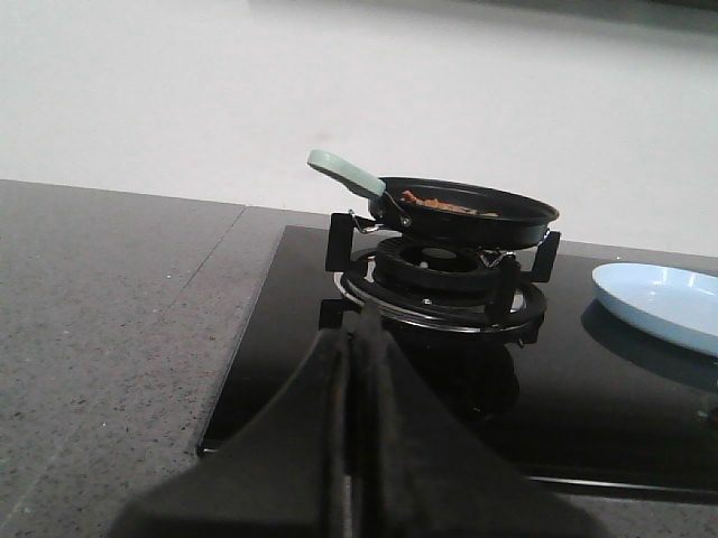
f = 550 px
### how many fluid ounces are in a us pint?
there are 16 fluid ounces in a us pint.

### If you measured from the camera, would the spot at pixel (693, 304) or the spot at pixel (445, 306) be closer? Reply in plain English.
Out of the spot at pixel (693, 304) and the spot at pixel (445, 306), closest to the camera is the spot at pixel (445, 306).

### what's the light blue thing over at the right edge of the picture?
a plate or shallow dish

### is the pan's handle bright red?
no, it's pale green

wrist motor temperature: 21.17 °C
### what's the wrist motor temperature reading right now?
21.17 °c

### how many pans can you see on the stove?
there's one pan on the stove.

### In this picture, how far from the camera is the pale green handle at (347, 174)? Reply in plain English.
The distance between the lens and the pale green handle at (347, 174) is 36.7 centimeters.

